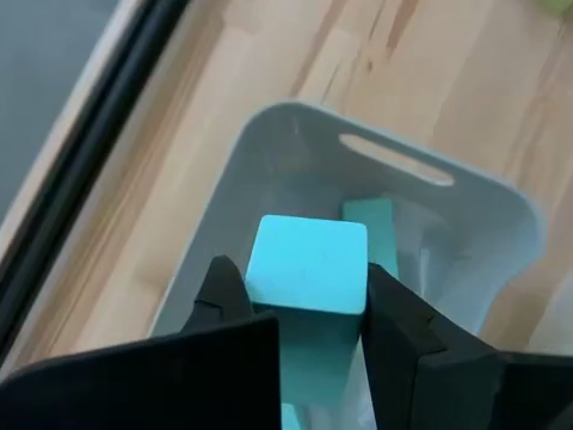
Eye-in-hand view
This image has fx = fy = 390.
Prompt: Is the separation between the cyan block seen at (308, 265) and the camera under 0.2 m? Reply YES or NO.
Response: YES

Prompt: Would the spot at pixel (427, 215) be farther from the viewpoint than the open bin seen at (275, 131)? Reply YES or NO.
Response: YES

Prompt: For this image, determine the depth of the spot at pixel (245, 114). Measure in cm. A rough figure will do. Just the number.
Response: 26

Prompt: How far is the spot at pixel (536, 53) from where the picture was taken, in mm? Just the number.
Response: 243

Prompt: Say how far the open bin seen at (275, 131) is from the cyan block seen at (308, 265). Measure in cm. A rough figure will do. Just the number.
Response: 11

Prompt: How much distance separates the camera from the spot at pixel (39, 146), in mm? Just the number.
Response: 1211

